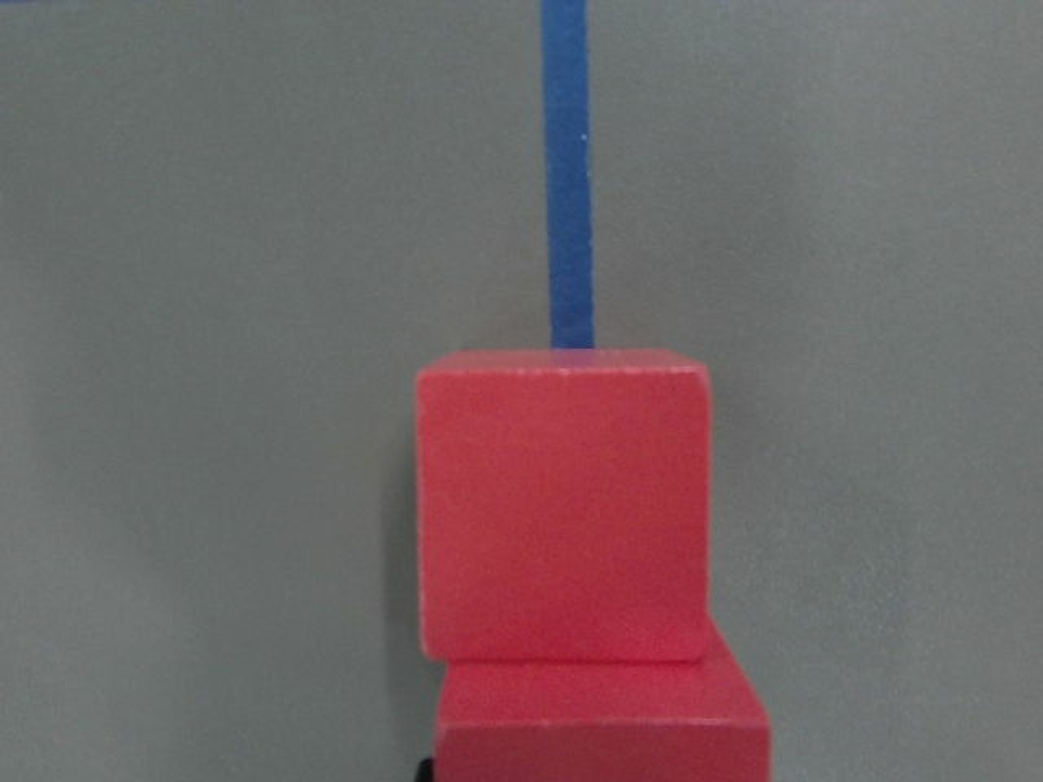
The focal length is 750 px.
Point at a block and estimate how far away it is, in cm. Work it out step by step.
Position in the image: (563, 460)
Opposite edges: (419, 505), (708, 505)
Span in pixels = 708 - 419 = 289 px
True span ≈ 4.7 cm
Depth = focal length · true span / span in pixels = 750 · 4.7 / 289 = 12.2 cm
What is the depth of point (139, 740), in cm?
18.9
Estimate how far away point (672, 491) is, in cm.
12.1
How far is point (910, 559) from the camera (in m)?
0.175
